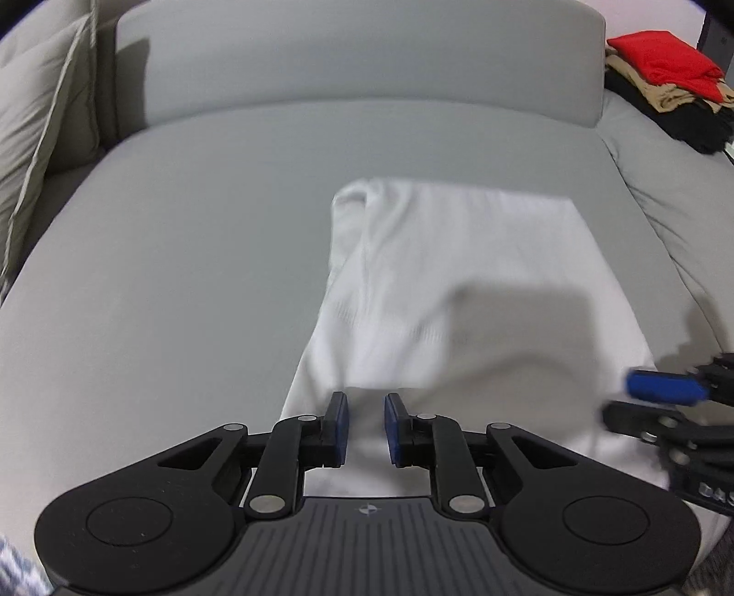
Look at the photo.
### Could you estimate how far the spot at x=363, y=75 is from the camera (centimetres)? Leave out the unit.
38.6

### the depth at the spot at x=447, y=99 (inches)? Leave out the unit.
15.7

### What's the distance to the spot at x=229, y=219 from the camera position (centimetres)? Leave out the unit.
24.2

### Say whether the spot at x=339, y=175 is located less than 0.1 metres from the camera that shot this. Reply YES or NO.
NO

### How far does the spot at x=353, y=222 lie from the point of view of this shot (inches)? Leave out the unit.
8.9

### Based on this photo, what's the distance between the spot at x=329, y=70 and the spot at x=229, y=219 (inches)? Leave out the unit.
12.3

